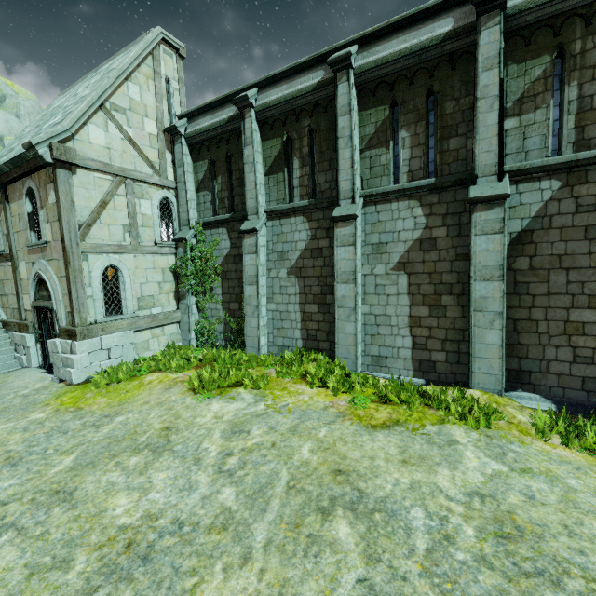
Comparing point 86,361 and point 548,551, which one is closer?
point 548,551

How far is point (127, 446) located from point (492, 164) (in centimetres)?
1063

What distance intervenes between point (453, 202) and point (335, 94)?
483 cm

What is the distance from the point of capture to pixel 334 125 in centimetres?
963

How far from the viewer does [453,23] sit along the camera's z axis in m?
7.70

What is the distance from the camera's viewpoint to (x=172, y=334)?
503 inches

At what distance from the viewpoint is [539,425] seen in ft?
20.2

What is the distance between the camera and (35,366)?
1152cm

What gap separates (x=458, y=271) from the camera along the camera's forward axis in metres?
8.13

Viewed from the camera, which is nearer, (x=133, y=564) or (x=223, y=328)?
(x=133, y=564)

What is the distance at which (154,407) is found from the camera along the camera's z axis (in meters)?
7.85

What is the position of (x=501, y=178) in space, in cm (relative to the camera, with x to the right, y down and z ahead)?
(499, -293, 730)

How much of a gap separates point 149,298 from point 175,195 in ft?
15.4

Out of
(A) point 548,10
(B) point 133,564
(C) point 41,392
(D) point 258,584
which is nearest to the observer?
(D) point 258,584

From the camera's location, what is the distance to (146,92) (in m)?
11.9

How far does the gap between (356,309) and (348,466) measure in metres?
4.98

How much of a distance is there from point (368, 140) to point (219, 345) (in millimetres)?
9378

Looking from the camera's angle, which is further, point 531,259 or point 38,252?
point 38,252

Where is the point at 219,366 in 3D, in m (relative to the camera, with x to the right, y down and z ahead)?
(-2.46, 2.14, 9.31)

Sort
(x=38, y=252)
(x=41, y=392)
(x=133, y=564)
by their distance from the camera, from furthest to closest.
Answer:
(x=38, y=252) > (x=41, y=392) > (x=133, y=564)

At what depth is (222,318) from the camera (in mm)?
12508

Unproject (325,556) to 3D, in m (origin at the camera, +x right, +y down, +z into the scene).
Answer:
(0.31, 2.88, 3.32)

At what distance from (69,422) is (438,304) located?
10.1 meters
